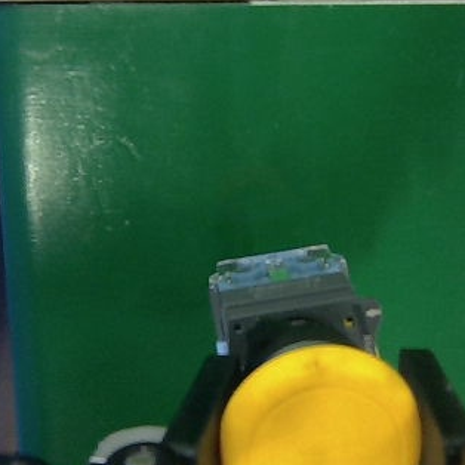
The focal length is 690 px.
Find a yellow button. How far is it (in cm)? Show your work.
Position in the image: (320, 425)
Edge pixels: (221, 422), (418, 422)
Span in the image = 418 - 221 = 197 px
Physical span ≈ 3.5 cm
Depth = focal length · physical span / span in the image = 690 · 3.5 / 197 = 12.3 cm
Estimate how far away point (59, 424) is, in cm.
21.1
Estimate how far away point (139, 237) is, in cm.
20.7
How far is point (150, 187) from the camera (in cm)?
20.6
